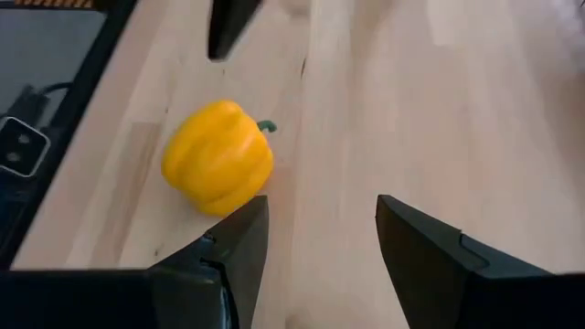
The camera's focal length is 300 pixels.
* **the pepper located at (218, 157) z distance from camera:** 20 centimetres
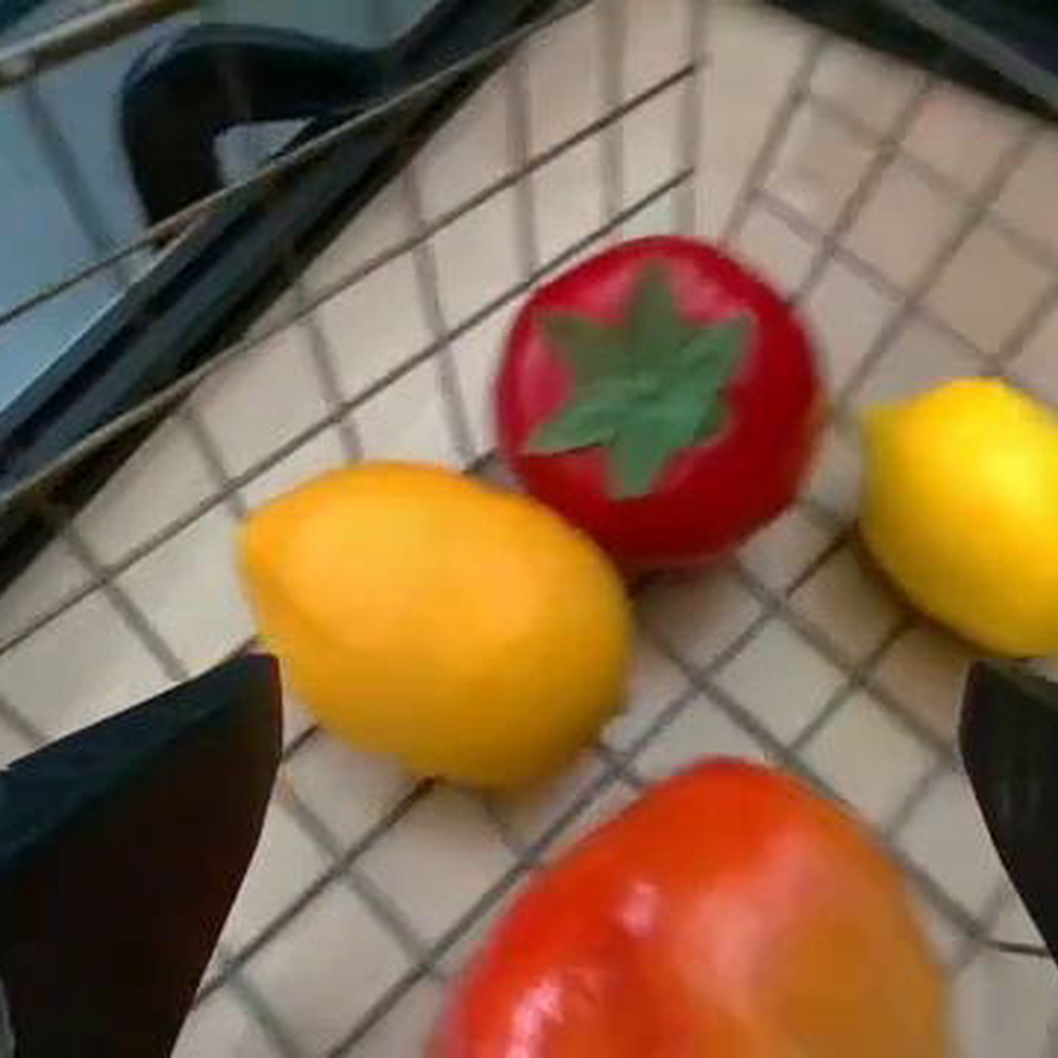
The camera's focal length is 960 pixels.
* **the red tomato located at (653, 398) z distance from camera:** 18 centimetres
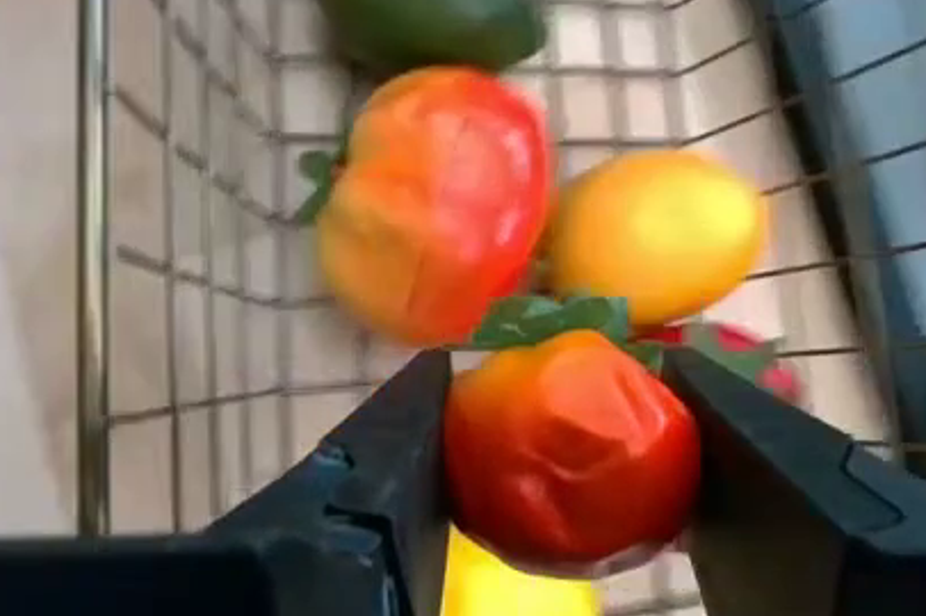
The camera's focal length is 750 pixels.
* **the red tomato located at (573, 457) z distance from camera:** 8 centimetres
